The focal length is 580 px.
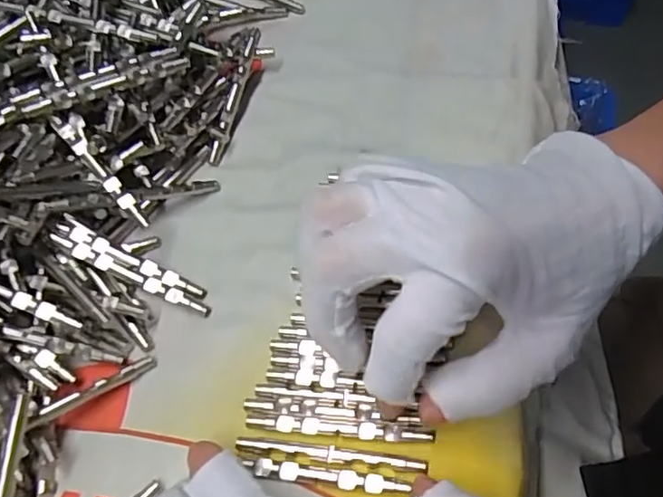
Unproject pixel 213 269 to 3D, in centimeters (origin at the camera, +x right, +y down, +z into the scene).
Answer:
(-4.9, 0.9, 25.8)

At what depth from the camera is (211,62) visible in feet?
0.956

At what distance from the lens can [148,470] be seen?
21.9 cm

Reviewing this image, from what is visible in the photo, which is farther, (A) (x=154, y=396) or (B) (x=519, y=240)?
(A) (x=154, y=396)

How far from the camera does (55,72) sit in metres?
0.266

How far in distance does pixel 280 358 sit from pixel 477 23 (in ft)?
0.698

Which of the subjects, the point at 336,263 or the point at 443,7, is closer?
the point at 336,263

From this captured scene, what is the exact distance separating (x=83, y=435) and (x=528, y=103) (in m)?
0.241

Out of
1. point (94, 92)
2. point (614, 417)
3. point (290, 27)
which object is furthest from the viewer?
point (290, 27)

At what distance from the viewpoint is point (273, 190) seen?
27.2 cm

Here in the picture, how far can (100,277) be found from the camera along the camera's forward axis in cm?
24.9

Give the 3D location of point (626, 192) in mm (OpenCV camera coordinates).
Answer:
(104, -20, 193)

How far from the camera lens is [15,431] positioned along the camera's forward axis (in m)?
0.215

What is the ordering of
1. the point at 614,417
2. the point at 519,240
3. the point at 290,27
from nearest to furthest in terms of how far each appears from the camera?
the point at 519,240 < the point at 614,417 < the point at 290,27

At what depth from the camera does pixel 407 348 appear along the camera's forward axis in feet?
0.571

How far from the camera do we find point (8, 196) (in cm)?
23.9

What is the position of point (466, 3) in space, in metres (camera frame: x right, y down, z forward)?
(0.078, -0.140, 0.325)

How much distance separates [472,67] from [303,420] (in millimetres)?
195

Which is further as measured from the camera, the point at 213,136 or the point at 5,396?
the point at 213,136

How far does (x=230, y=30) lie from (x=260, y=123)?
68mm

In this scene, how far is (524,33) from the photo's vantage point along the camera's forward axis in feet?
1.014

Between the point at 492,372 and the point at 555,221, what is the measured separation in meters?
0.053
